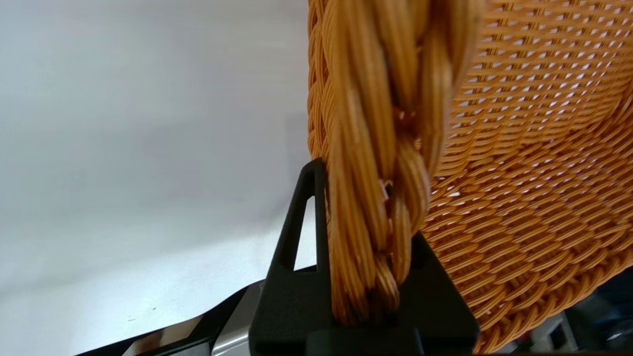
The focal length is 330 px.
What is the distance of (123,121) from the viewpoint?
157mm

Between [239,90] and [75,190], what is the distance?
97 millimetres

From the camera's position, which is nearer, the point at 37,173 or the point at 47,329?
the point at 37,173

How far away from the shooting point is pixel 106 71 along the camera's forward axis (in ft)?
0.470

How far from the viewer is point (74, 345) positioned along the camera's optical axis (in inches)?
8.65

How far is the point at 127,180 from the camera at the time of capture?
17.4 cm

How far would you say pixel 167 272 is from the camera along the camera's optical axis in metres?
0.222

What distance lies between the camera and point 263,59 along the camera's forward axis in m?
0.173

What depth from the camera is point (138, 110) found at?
0.518ft

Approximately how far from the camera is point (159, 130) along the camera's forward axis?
0.168m

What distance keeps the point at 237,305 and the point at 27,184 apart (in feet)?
0.645

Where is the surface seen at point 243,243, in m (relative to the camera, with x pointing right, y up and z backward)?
(-0.054, -0.049, -0.242)

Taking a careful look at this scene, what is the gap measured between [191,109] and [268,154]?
0.180 ft

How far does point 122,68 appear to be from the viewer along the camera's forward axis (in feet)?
0.477

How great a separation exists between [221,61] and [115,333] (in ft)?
0.674

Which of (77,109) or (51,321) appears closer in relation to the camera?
(77,109)

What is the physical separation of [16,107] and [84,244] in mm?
82

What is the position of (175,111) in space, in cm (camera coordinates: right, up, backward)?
(-7.1, 3.4, -16.6)

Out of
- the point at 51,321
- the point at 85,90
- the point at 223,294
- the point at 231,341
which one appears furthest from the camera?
the point at 231,341

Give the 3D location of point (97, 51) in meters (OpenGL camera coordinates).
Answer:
(-0.092, 0.053, -0.138)

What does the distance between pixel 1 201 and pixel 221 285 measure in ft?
0.476

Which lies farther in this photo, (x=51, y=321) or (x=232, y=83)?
(x=51, y=321)

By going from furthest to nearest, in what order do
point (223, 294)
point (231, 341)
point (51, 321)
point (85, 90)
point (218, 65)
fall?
point (231, 341)
point (223, 294)
point (51, 321)
point (218, 65)
point (85, 90)
